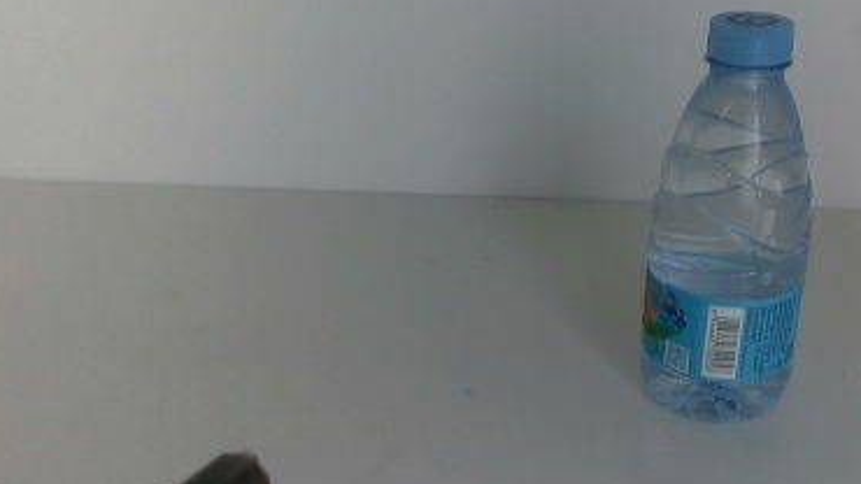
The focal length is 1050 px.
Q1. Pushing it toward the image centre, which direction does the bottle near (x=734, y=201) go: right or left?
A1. left

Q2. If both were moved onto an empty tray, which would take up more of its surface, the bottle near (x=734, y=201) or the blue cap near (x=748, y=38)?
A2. the bottle

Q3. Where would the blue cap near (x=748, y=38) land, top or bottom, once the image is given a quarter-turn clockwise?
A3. bottom

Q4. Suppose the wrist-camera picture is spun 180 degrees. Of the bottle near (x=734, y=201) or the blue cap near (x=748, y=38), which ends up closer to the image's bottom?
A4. the blue cap

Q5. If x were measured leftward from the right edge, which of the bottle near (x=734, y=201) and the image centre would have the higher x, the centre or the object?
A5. the centre

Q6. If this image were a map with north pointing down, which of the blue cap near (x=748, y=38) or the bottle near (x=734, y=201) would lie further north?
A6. the bottle

